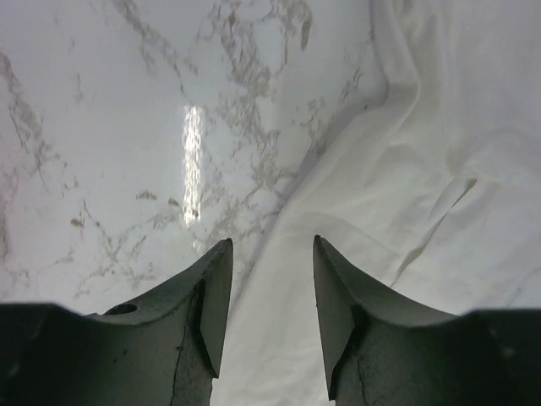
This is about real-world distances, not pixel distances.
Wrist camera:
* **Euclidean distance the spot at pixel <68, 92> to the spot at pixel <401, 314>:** 250 millimeters
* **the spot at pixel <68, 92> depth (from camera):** 225 millimeters
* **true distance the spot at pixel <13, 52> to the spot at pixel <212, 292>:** 229 millimeters
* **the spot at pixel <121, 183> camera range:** 249 millimeters
